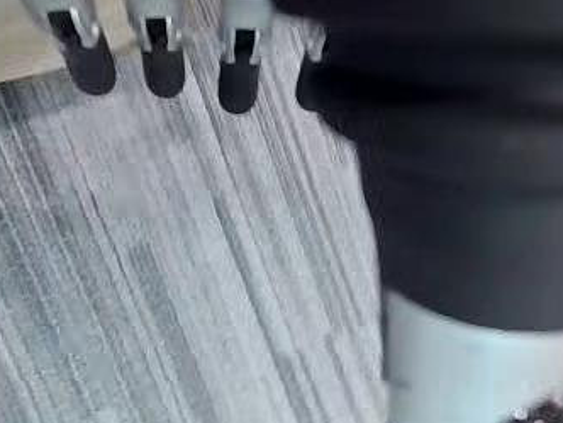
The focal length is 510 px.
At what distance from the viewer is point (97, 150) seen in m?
0.568

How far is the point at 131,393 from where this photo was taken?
56.3 centimetres

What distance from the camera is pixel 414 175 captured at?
0.073 m

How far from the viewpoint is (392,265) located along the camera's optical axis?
8.3 cm

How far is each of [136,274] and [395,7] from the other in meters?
0.549

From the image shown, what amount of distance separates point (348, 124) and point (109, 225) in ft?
1.746

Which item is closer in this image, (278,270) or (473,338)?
(473,338)

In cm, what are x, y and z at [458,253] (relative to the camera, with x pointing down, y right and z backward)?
(0.6, 2.5, -7.4)

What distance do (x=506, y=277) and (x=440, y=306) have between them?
1.1 cm

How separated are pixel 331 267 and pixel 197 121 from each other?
0.850 ft

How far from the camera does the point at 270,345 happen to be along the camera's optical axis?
2.097 feet

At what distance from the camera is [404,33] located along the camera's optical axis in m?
0.068

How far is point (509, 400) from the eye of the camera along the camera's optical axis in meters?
0.075

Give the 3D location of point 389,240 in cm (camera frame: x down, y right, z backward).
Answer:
(0.5, 1.7, -8.2)

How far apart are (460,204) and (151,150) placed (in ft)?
1.832

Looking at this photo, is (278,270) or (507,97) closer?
(507,97)

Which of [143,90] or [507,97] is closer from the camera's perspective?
[507,97]

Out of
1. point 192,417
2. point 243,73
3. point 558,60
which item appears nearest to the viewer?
point 558,60

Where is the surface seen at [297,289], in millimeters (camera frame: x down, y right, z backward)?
(100, 20, -663)

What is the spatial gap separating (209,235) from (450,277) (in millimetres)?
554

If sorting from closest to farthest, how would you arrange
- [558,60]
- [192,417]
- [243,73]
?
[558,60], [243,73], [192,417]

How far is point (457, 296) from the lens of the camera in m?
0.076

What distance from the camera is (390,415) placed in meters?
0.090
